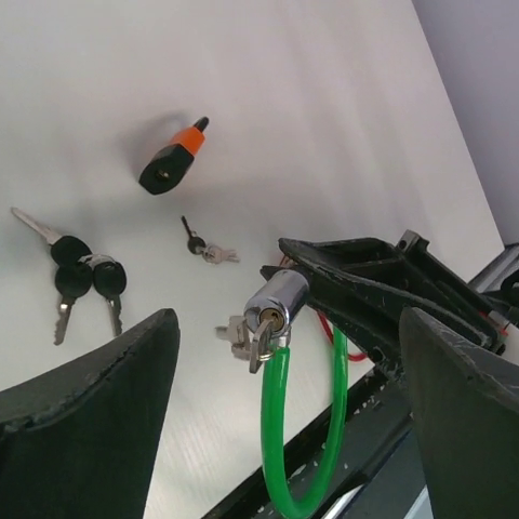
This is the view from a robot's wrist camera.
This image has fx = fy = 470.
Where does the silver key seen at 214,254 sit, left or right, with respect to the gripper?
Should be left.

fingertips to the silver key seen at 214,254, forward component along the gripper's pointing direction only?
16.0 cm ahead.

